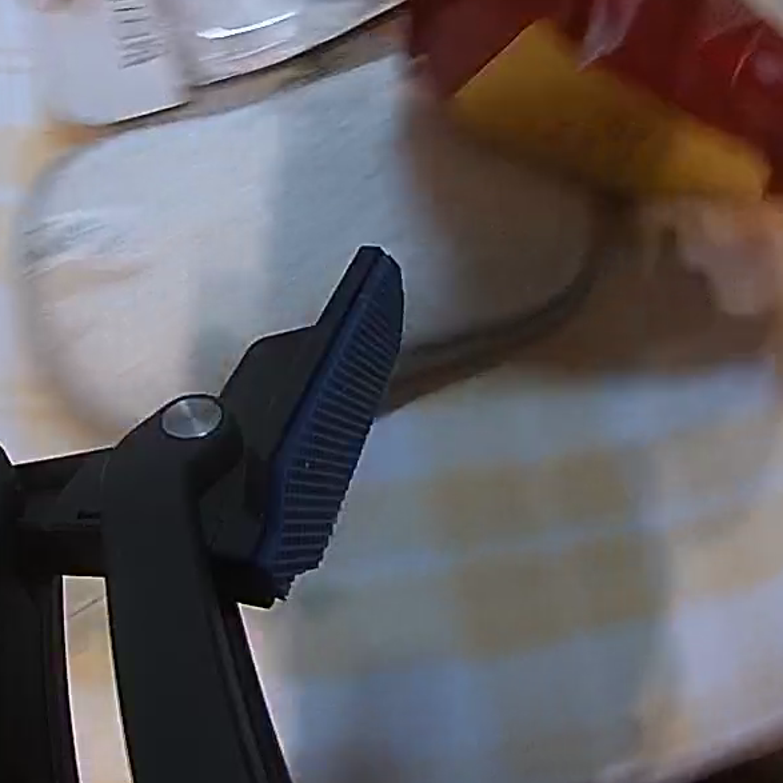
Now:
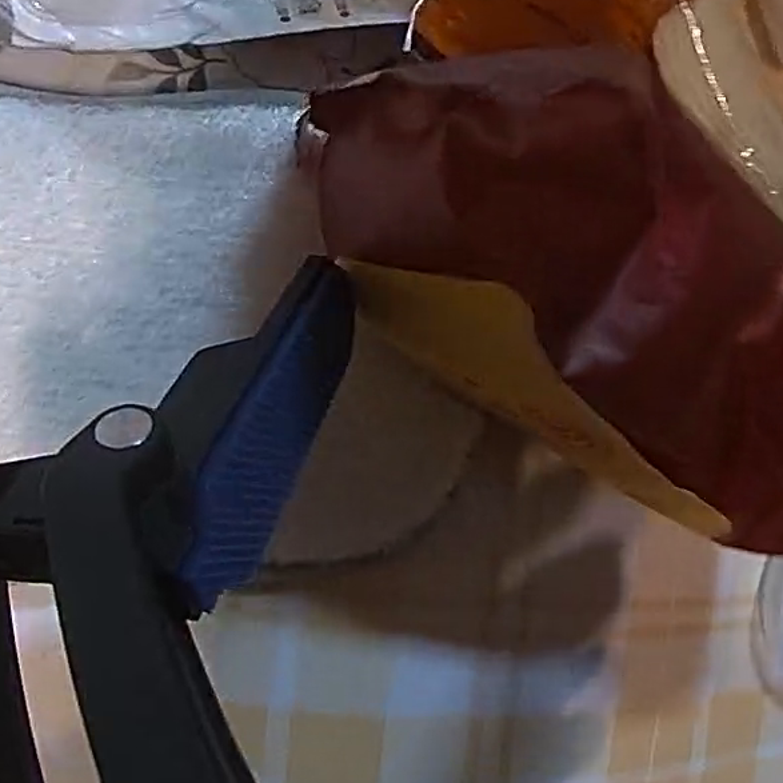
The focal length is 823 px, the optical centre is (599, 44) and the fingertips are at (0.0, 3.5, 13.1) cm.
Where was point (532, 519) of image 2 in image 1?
[661, 268]
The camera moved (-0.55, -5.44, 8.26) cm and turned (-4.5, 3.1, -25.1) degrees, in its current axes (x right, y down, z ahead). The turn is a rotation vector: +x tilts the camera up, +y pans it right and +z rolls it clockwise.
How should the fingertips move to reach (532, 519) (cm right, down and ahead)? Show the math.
Same point in image 1: (661, 268)
Lens distortion: too large to triangulate
Depth by eye ≈ 15.3 cm
Right of the camera ≈ -1.4 cm
Down from the camera ≈ 10.1 cm
Offset = (right, down, depth) − fingertips = (-1.4, 10.1, 15.3) − (0.0, 3.5, 13.1) = (-1.4, 6.6, 2.2) cm
If I closed now, would that point be between the fingertips? no
